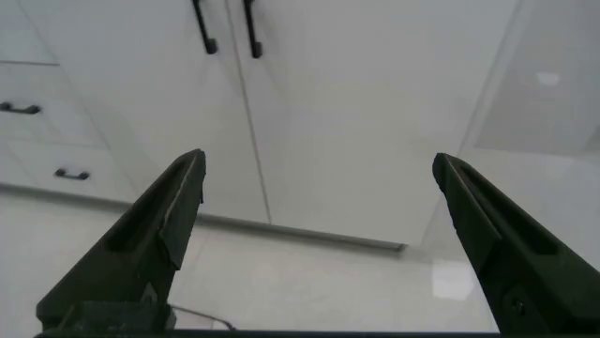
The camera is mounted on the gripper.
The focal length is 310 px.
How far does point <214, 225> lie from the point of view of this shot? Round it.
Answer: Around 39 in.
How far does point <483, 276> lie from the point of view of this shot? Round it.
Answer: Around 4 in.
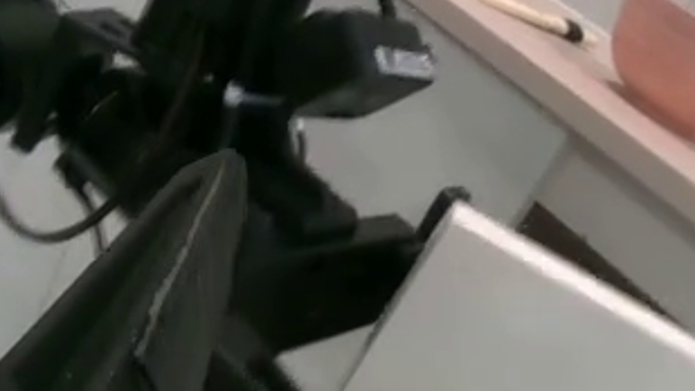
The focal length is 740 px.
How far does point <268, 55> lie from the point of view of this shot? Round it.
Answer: Around 11 in.
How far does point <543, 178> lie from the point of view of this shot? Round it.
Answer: Around 18 in.
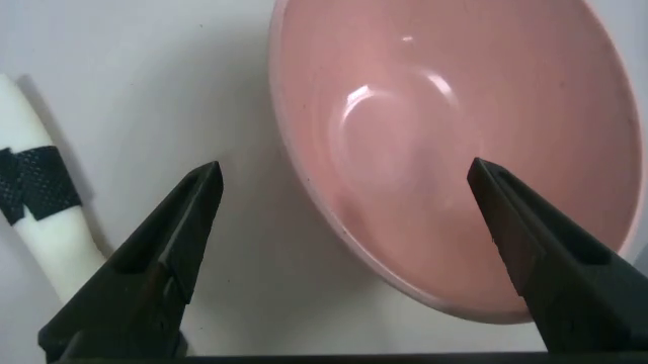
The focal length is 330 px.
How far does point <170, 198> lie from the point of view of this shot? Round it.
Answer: Around 4 in.
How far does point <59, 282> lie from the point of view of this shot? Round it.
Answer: Around 5 in.
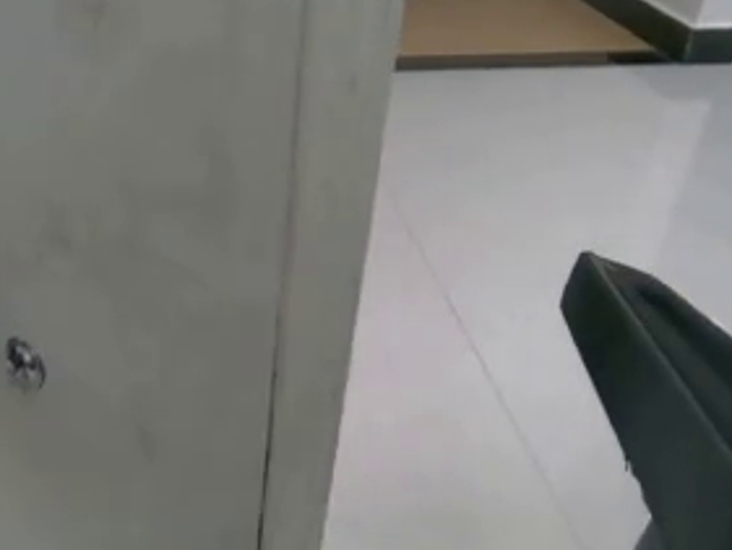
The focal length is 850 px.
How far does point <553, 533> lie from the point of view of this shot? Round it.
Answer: Around 36 in.
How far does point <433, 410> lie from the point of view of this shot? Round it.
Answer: Around 41 in.
